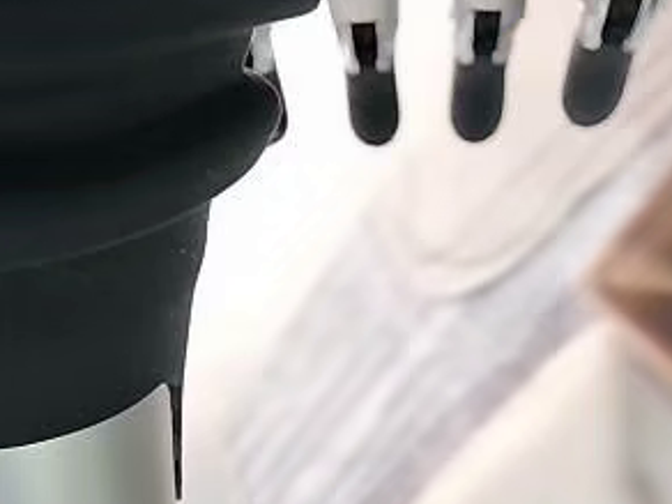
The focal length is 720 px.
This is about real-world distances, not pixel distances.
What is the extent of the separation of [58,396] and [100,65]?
0.025 m

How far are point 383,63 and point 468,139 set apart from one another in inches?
1.55

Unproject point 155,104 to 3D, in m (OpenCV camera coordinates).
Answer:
(-0.013, -0.011, 0.055)

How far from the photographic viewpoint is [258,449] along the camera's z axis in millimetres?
1152

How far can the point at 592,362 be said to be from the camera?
44.1 centimetres

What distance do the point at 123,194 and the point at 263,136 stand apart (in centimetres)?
1.8

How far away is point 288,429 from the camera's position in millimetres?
1100

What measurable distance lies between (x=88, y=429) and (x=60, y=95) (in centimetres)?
2.7

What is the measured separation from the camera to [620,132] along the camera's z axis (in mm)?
771

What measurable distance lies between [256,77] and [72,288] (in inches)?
1.04

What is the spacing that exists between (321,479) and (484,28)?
0.911m

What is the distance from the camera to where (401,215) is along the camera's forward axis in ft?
3.424

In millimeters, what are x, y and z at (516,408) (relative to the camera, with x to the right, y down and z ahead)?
(119, 102, 451)

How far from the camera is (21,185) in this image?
4.8cm

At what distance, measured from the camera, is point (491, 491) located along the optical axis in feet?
1.262

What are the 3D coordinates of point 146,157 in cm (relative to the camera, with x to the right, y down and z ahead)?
(-1.4, -0.7, 5.4)

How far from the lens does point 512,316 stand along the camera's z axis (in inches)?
31.55

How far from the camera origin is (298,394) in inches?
43.82
